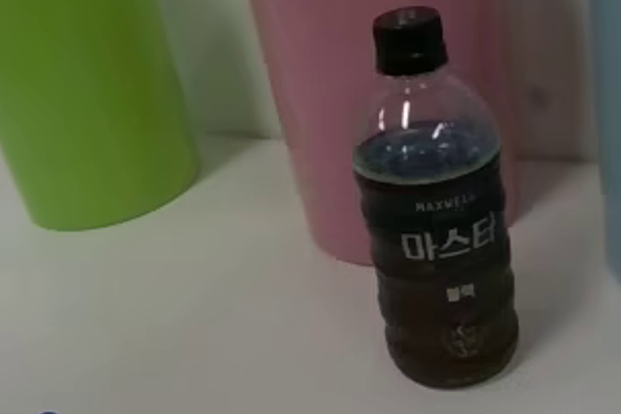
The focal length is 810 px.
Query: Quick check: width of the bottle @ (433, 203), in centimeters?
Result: 6.6 cm.
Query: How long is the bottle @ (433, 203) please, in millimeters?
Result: 184 mm.
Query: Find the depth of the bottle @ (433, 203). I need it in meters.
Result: 0.348 m.
